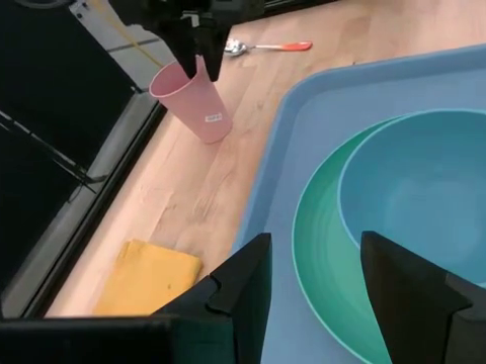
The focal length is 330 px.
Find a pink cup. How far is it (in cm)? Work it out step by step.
Location: (189, 96)
Edge pixels: (171, 64), (208, 143)
Apparent size = sqrt((208 - 171)^2 + (143 - 64)^2) = 87 px
Actual size: about 12.0 cm
Depth = focal length * actual size / apparent size = 330 * 12.0 / 87 = 45.5 cm
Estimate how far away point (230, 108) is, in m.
0.53
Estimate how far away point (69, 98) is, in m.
2.21
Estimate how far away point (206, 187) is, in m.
0.45
